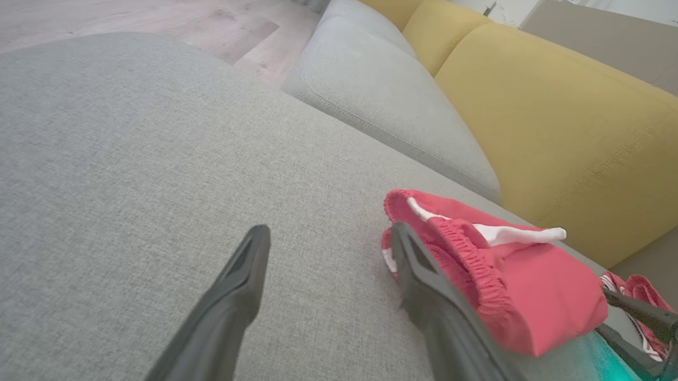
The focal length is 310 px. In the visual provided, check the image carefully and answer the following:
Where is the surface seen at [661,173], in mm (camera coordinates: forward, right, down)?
(601, 635, -34)

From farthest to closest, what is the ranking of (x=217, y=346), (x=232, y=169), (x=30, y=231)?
(x=232, y=169), (x=30, y=231), (x=217, y=346)

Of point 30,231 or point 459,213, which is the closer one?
point 30,231

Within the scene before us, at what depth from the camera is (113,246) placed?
0.541 feet

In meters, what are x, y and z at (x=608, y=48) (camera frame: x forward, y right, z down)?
(1.112, 0.961, -0.507)

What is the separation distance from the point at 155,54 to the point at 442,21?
186.0cm

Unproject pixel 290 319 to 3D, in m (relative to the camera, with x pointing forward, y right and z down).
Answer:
(0.182, -0.029, 0.078)

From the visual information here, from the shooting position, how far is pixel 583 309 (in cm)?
27.1

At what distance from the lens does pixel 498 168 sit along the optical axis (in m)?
0.861

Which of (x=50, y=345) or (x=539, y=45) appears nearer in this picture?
(x=50, y=345)

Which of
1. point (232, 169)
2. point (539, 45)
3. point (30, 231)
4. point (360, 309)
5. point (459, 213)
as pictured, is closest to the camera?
point (30, 231)

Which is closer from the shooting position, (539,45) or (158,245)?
(158,245)

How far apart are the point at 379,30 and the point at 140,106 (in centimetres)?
164.8

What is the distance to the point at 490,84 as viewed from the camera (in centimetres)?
109.5

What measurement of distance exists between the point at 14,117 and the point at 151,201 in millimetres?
116

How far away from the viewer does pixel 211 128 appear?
280 millimetres

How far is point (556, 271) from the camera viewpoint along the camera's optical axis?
1.017 ft

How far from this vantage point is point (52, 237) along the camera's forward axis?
6.03 inches

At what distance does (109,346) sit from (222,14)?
2.061 metres

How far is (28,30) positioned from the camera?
0.850 meters

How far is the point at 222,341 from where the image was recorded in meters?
0.063

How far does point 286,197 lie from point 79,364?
0.165m

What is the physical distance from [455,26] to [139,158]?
1.803 m
